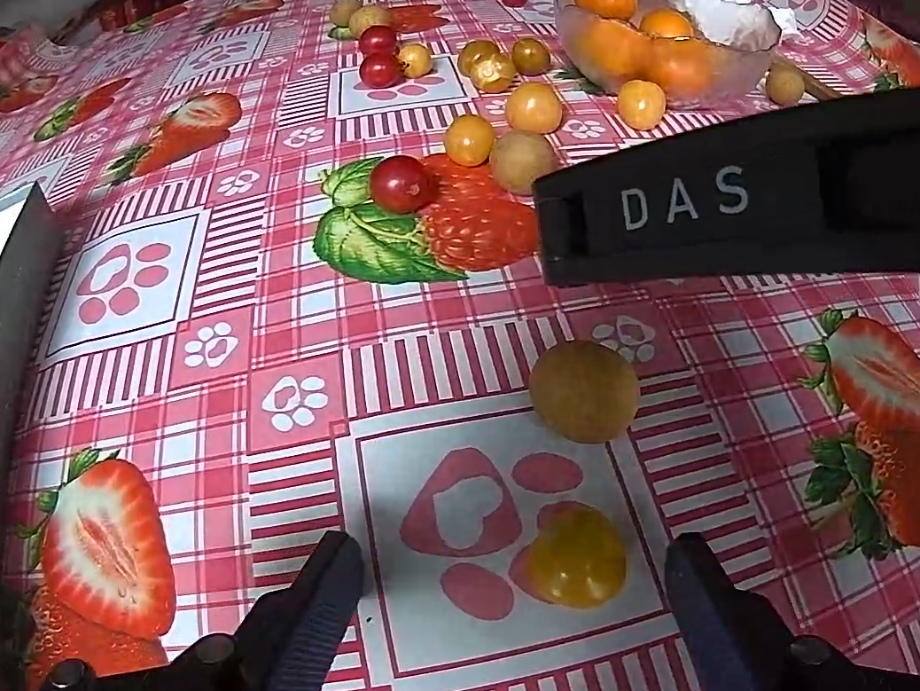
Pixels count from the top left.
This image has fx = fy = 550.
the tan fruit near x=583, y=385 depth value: 12.9 cm
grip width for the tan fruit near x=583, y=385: 2.7 cm
